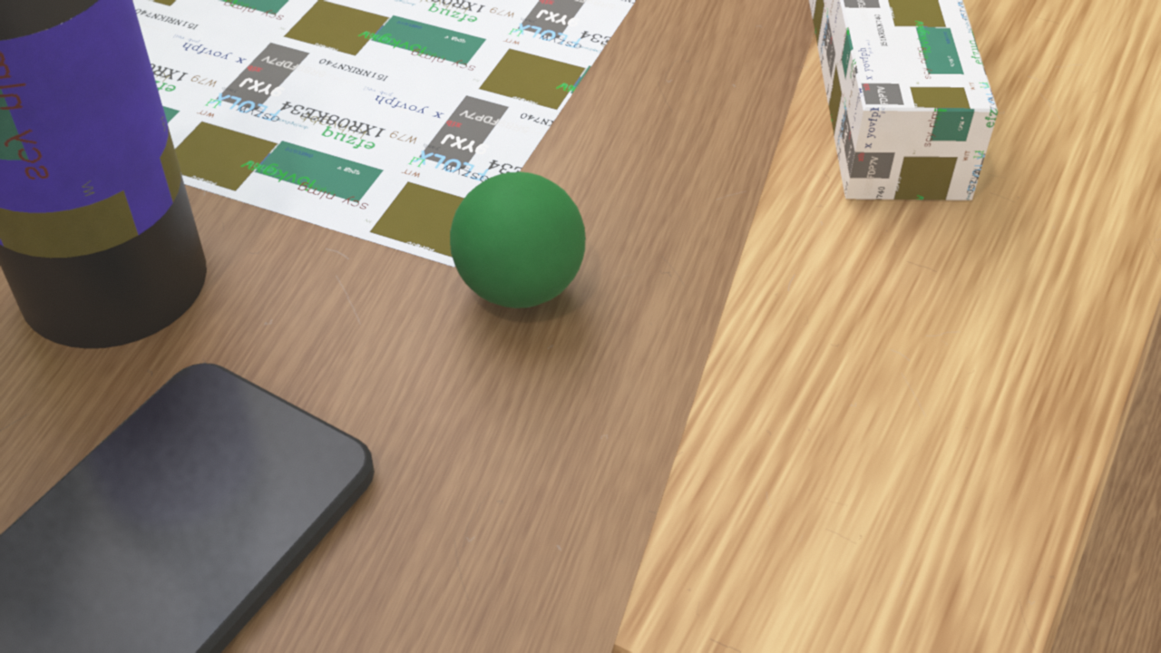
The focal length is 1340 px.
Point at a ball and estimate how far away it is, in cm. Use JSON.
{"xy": [517, 239], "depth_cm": 40.0}
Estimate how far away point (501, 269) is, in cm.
40.3
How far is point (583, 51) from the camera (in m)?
0.524
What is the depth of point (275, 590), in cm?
35.8
